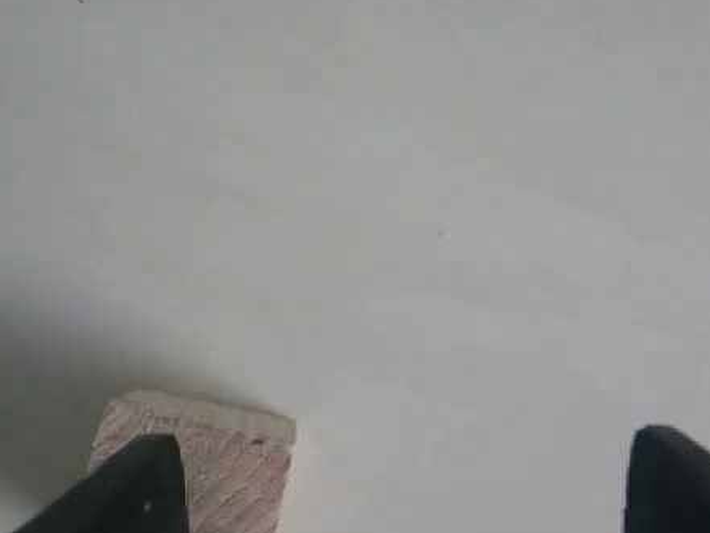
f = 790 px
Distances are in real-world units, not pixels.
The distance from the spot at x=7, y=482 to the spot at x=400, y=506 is 12.1 cm.
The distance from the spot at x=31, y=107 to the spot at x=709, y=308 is 23.6 cm.
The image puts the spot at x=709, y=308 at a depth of 27.2 cm.
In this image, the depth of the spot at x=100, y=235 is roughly 25.8 cm.
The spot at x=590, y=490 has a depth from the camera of 26.2 cm.
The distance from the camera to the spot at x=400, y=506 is 25.7 cm.
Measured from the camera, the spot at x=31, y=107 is 26.1 cm away.
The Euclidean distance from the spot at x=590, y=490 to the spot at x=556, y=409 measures 2.9 cm.
